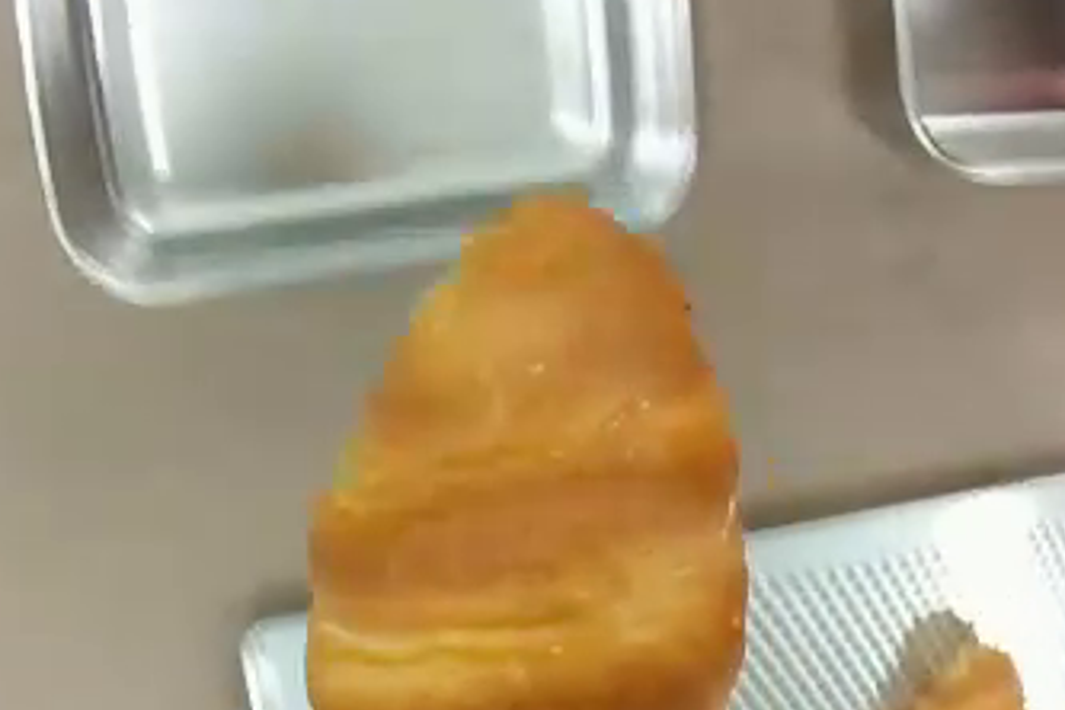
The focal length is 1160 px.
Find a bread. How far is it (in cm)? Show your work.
Position in the image: (529, 564)
Endpoints: (307, 676), (726, 689)
Apparent size = sqrt((726 - 307)^2 + (689 - 676)^2) = 419 px
Physical size ≈ 4.3 cm
Depth = focal length * physical size / apparent size = 1160 * 4.3 / 419 = 11.9 cm
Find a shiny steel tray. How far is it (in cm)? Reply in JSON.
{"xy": [315, 36], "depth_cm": 34.4}
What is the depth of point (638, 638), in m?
0.110
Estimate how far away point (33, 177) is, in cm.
34.3
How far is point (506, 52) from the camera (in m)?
0.357
